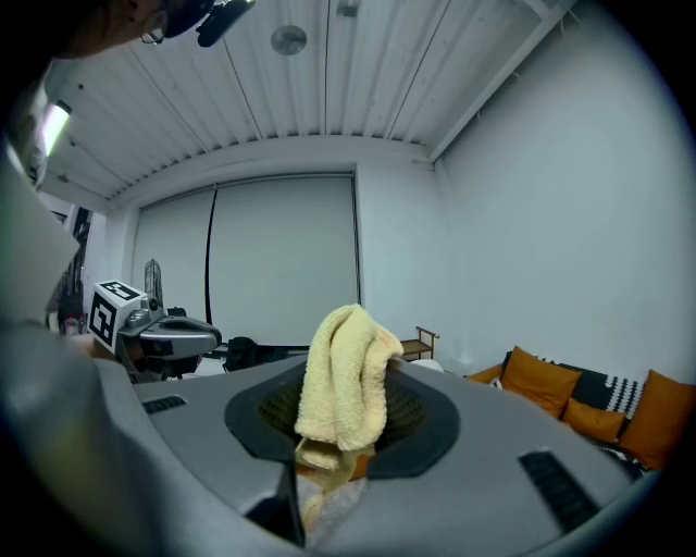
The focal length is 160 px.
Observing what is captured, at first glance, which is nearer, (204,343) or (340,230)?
(204,343)

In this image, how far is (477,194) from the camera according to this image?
4.321 ft

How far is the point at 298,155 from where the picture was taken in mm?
1587

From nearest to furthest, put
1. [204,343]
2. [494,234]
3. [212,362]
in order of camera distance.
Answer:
[204,343]
[494,234]
[212,362]

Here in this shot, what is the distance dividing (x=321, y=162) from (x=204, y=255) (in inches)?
70.53

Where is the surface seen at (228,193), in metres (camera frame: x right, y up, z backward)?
(-1.547, 1.078, -1.711)

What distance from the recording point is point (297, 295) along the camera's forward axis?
1.72 m

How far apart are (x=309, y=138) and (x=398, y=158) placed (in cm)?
113.1

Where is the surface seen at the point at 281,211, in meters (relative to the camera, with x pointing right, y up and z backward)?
(-0.790, 0.758, -1.766)

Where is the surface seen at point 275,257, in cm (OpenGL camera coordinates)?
(-81.0, 21.4, -172.5)

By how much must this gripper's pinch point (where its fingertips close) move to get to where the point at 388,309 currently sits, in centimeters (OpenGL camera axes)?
(41.3, -28.2, -152.4)

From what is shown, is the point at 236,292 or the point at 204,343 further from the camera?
the point at 236,292

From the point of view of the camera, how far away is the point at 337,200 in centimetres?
184.5

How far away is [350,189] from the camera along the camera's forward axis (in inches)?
73.76

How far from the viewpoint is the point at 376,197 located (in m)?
1.73

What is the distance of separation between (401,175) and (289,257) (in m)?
1.67

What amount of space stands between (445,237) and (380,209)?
0.86 m

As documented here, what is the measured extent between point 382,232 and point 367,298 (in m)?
0.72

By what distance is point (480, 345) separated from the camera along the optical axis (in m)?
1.38

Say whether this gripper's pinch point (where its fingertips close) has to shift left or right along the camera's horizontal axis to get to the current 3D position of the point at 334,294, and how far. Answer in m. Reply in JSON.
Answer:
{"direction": "left", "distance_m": 0.149}

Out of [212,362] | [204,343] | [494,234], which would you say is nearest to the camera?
[204,343]

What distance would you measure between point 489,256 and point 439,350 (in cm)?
114.6

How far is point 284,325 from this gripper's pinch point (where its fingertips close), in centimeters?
178.7

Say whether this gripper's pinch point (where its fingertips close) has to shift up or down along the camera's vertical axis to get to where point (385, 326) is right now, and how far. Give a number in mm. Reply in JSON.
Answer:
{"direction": "down", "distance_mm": 459}

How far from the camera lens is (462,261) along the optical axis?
1.65 metres

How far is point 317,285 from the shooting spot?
1.75 meters
